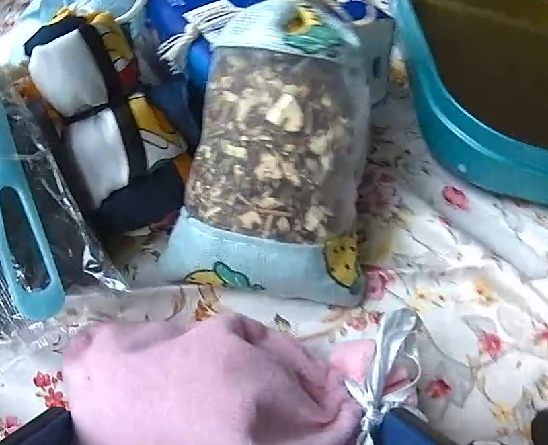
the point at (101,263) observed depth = 6 in
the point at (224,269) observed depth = 7 in
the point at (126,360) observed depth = 5 in
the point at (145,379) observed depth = 5 in
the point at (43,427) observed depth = 4 in
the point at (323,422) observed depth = 5 in
